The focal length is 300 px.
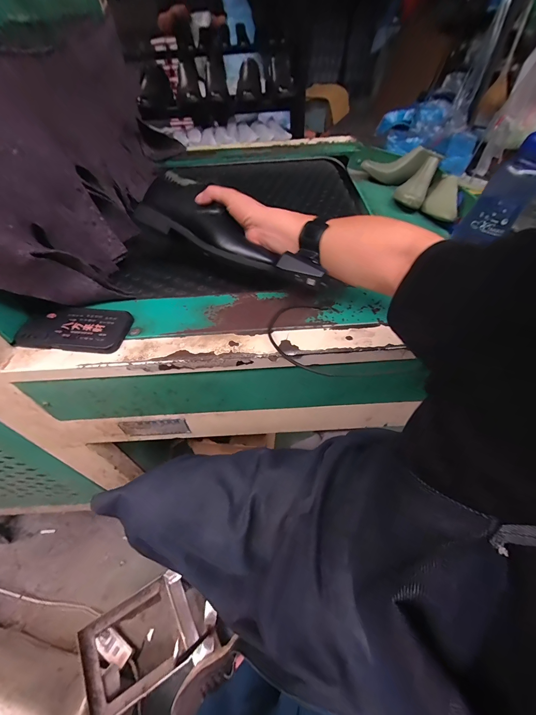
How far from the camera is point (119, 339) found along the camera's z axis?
450 mm

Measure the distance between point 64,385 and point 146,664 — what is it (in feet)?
3.08

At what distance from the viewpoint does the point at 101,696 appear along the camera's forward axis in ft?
2.14

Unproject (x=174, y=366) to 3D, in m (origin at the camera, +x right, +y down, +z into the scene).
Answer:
(-0.139, 0.013, 0.438)

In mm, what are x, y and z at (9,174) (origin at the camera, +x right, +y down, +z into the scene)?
(-384, -271, 439)

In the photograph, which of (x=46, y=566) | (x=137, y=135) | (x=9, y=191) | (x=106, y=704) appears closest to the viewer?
(x=9, y=191)

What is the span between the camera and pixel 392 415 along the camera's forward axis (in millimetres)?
583

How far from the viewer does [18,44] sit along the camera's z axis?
0.47 m

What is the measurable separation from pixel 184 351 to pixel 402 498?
13.15 inches

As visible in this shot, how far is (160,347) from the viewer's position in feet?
1.47

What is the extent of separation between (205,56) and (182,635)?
9.924 ft

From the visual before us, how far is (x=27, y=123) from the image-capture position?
0.47 meters

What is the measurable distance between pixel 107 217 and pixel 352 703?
0.84 meters

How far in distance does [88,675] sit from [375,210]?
4.459ft

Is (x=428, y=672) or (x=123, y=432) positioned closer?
(x=428, y=672)

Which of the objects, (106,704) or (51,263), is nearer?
(51,263)

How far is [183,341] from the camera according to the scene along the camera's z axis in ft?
1.48

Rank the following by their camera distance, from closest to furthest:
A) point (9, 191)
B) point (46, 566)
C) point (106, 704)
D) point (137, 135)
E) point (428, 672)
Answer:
1. point (428, 672)
2. point (9, 191)
3. point (106, 704)
4. point (137, 135)
5. point (46, 566)

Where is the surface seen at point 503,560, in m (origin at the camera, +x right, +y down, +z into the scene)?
(0.117, 0.101, 0.147)

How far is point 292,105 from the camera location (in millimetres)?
1046

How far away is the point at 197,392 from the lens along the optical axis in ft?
1.63

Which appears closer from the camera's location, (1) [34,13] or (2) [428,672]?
(2) [428,672]

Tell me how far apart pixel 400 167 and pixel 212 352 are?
910mm
